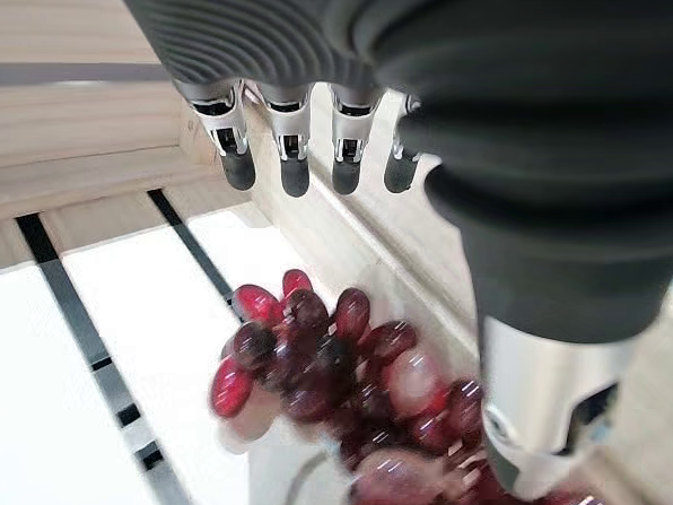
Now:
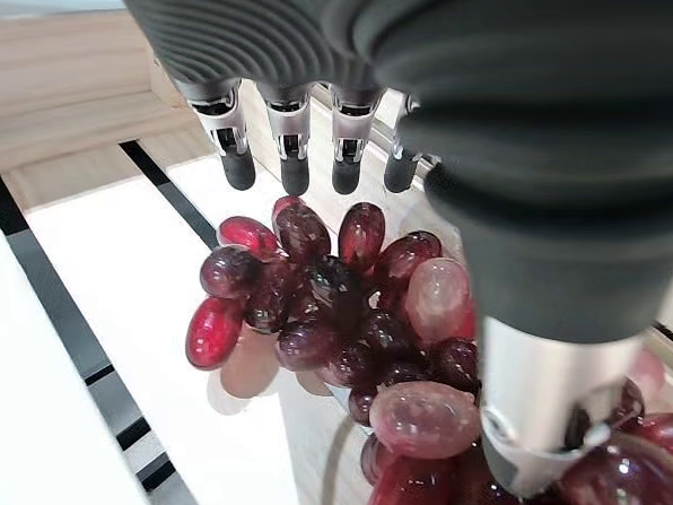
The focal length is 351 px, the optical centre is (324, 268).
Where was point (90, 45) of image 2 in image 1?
[135, 107]
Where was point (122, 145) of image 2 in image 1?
[149, 193]
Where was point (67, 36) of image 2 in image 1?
[116, 99]
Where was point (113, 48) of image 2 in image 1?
[154, 109]
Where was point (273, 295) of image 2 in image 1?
[282, 361]
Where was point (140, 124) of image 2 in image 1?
[167, 176]
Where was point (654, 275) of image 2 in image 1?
on the gripper
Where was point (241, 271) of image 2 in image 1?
[264, 338]
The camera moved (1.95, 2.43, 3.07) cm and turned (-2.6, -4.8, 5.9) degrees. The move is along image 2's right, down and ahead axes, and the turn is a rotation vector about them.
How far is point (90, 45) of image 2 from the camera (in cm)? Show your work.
Match in image 1: (135, 107)
Lens distortion: small
Corrected for the turn = (135, 107) rotated by (2.6, 4.8, -5.9) degrees = (152, 113)
Parallax in y = 113 − 45 = 68 px
Pixels from centre = 113 − 268 = -155 px
Depth = (focal length × move down − pixels from centre × move ahead) / parallax = (351 × 2.43 − (-155) × 3.07) / 68 = (852.93 − (-475.85)) / 68 = 1328.78 / 68 = 19.5 cm
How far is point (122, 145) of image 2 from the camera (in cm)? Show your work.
Match in image 1: (149, 193)
Lens distortion: small
Corrected for the turn = (149, 193) rotated by (2.6, 4.8, -5.9) degrees = (176, 196)
Parallax in x = 176 − 122 = 54 px
Pixels from centre = 176 − 324 = -148 px
Depth = (focal length × move right − pixels from centre × move ahead) / parallax = (351 × 1.95 − (-148) × 3.07) / 54 = (684.45 − (-454.36)) / 54 = 1138.81 / 54 = 21.1 cm
